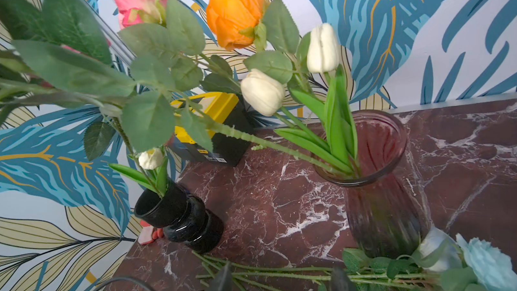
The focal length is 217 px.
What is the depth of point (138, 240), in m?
0.676
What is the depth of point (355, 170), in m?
0.259
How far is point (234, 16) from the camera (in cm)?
22.4
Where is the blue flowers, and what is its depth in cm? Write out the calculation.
Position in the image: (490, 271)
Edge pixels: (480, 283), (503, 253)
Span in the image = sqrt((503 - 480)^2 + (283 - 253)^2) = 38 px
Real span ≈ 3.8 cm
Distance = focal length * real span / span in the image = 217 * 3.8 / 38 = 21.7 cm
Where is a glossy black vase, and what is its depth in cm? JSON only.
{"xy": [188, 219], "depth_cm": 47.9}
